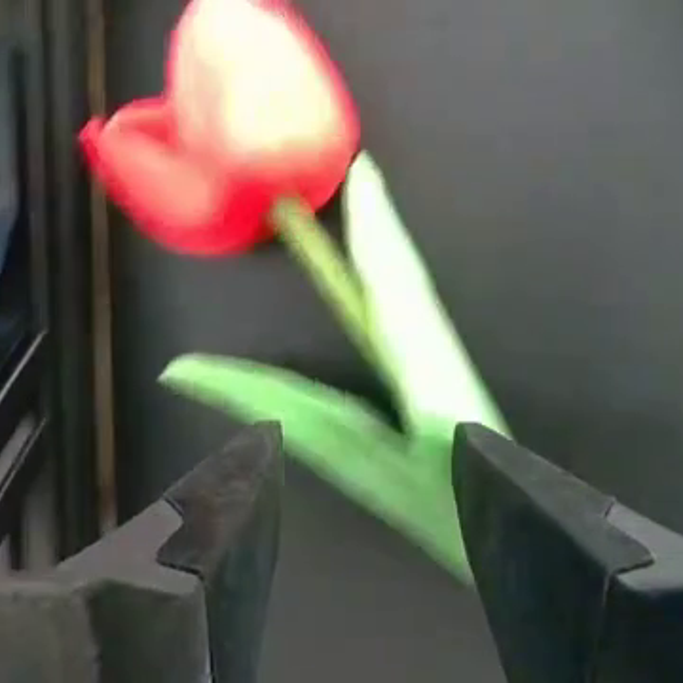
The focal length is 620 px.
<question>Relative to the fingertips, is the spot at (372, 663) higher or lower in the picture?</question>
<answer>Lower.</answer>
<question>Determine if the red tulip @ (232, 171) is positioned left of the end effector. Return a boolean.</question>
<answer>True</answer>
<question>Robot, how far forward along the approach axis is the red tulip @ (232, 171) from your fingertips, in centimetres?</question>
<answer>2.1 cm.</answer>
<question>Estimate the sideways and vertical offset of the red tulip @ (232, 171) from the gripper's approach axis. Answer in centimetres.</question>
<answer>2.6 cm left and 4.7 cm up.</answer>
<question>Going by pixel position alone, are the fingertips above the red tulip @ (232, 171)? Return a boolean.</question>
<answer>False.</answer>
